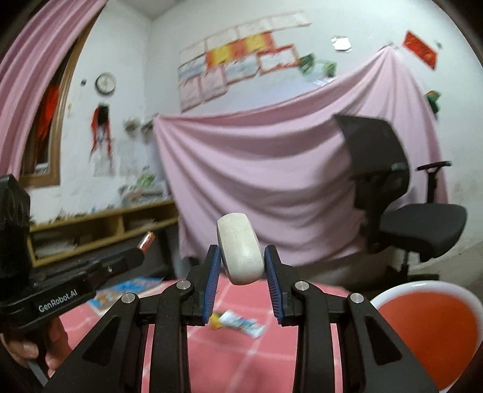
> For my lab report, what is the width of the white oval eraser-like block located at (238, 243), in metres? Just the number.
0.025
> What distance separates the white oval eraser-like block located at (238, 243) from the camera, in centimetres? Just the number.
11.3
